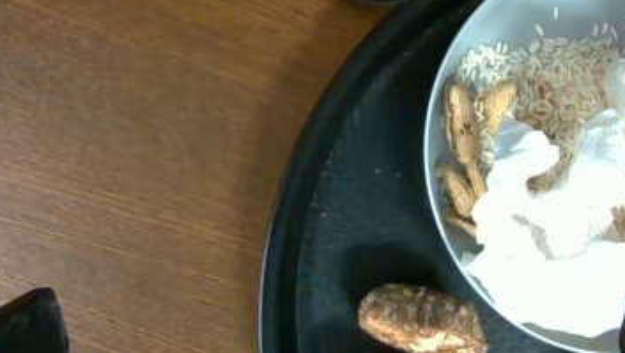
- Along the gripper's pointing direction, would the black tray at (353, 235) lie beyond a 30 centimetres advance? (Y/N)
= N
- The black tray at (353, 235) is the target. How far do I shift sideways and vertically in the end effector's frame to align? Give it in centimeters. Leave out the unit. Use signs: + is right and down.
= (+0.3, +9.3)
